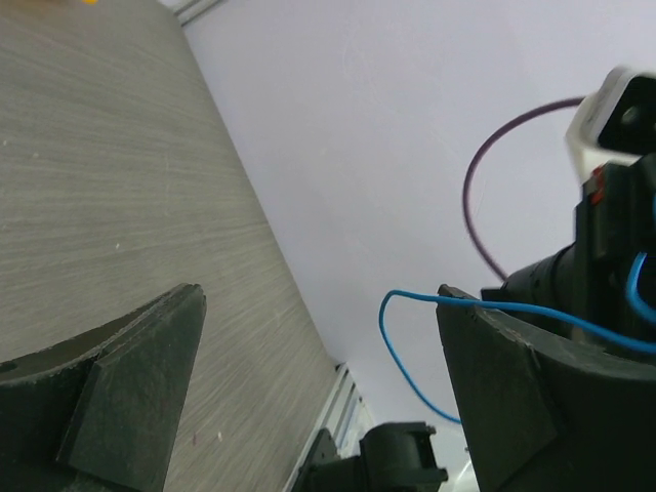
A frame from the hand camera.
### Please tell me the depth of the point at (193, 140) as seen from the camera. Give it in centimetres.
57 cm

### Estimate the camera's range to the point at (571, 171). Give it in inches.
25 in

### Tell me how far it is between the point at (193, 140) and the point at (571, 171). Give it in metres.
0.58 m

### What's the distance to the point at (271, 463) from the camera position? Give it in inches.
16 in

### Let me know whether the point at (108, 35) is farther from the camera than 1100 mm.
no

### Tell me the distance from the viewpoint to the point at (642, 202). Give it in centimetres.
19 cm

